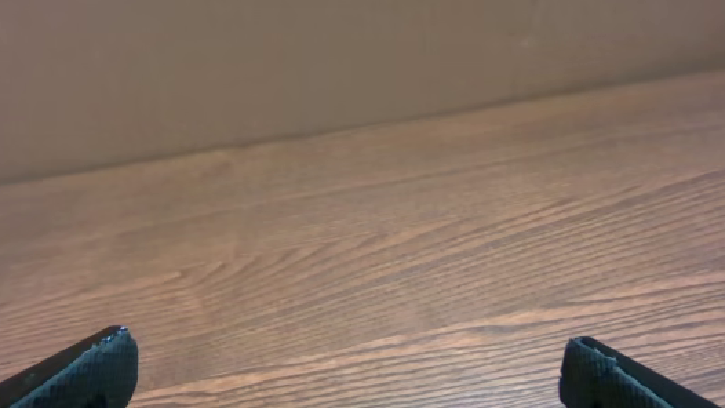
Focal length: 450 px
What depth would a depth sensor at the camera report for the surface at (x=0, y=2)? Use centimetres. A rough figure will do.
Approximately 46 centimetres.
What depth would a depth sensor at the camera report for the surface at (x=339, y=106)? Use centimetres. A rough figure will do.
Approximately 61 centimetres.
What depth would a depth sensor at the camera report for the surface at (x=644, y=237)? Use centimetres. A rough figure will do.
Approximately 38 centimetres.
